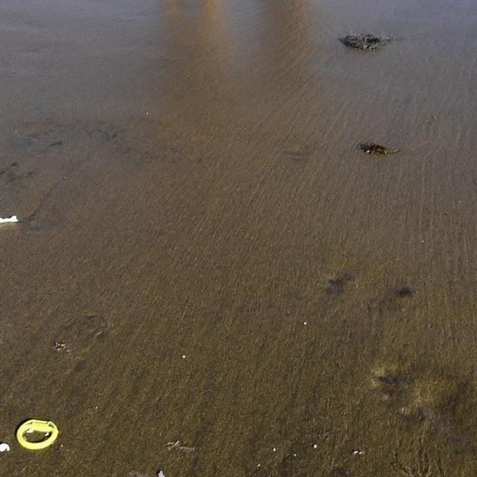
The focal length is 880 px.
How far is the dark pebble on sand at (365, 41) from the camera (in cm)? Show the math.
Edge pixels: (340, 43), (389, 42)
True span ≈ 17.2 cm
Apparent span = sqrt((389 - 340)^2 + (43 - 42)^2) = 49 px
Distance from the camera = focal length * true span / apparent span = 880 * 17.2 / 49 = 308.9 cm
